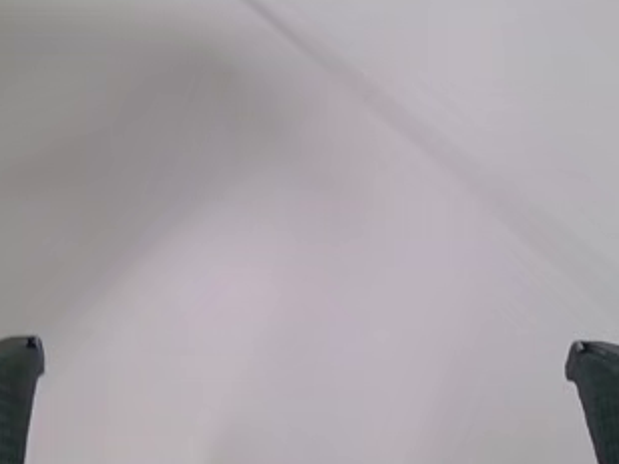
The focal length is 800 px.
Find the depth of point (421,145).
(a) 526 millimetres (b) 287 millimetres
Answer: (b)
From the camera's point of view, is point (272,9) more than 200 millimetres away?
(a) Yes (b) No
Answer: (a)
What's the distance between point (187,11) and point (330,21)?
(a) 125 millimetres (b) 86 millimetres (c) 58 millimetres
Answer: (c)
